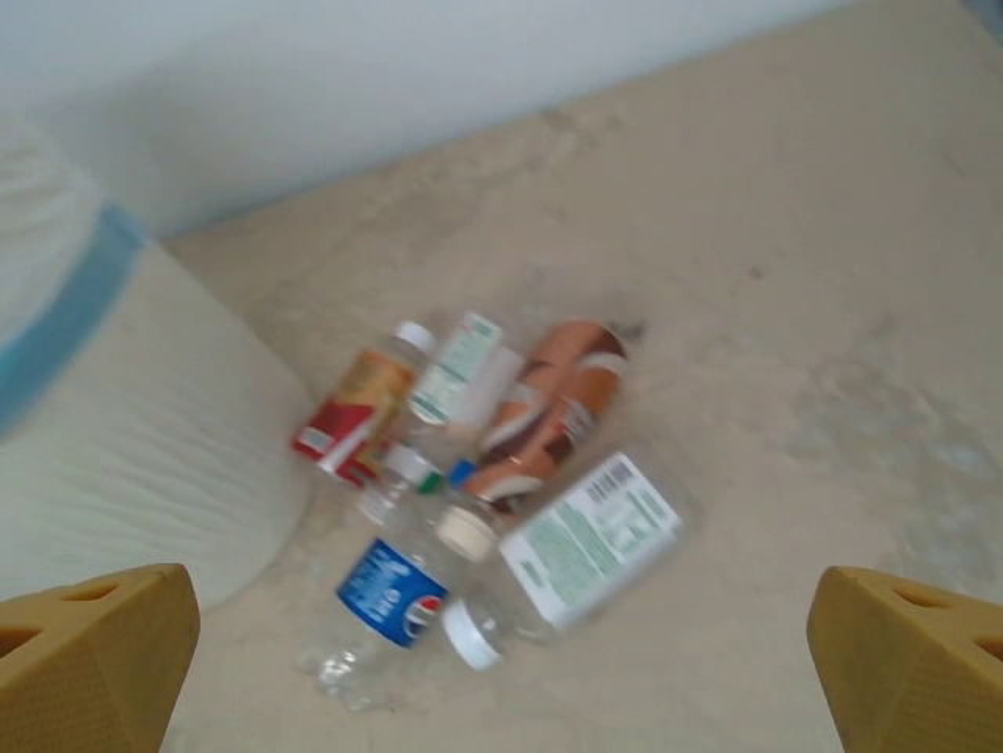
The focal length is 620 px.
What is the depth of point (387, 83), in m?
0.572
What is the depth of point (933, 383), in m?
0.366
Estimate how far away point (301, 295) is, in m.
0.580
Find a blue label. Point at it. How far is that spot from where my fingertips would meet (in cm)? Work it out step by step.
Where the fingertips would meet: at (502, 595), depth ≈ 9.4 cm
Blue label: at (384, 592), depth ≈ 35.7 cm
Ahead = object depth - fingertip depth = 35.7 - 9.4 = 26.3 cm
Right of the fingertips ≈ -6.6 cm
Down from the fingertips ≈ 9.3 cm
Total distance = √(ahead² + right² + down²) = √(26.3² + (-6.6)² + 9.3²) = 28.7 cm
